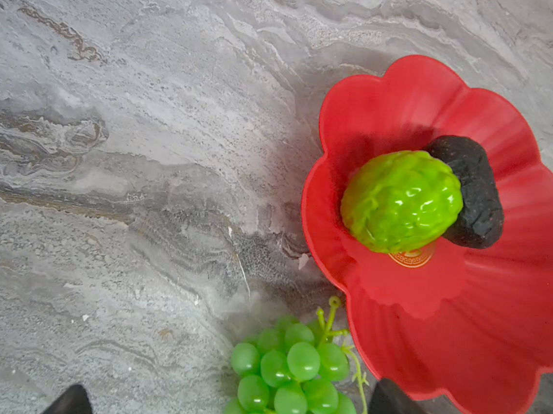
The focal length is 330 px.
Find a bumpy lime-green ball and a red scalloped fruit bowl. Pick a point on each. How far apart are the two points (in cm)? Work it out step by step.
Bumpy lime-green ball: at (402, 197), depth ≈ 21.6 cm
Red scalloped fruit bowl: at (467, 321), depth ≈ 26.9 cm
Offset in the image plane ≈ 12.3 cm
Depth offset = 26.9 - 21.6 = 5.3 cm
Distance = √(offset in the image plane² + depth offset²) = √(12.3² + 5.3²) = 13.4 cm
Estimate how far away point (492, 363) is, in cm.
24.2
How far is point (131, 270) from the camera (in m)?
0.222
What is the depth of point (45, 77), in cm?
23.7
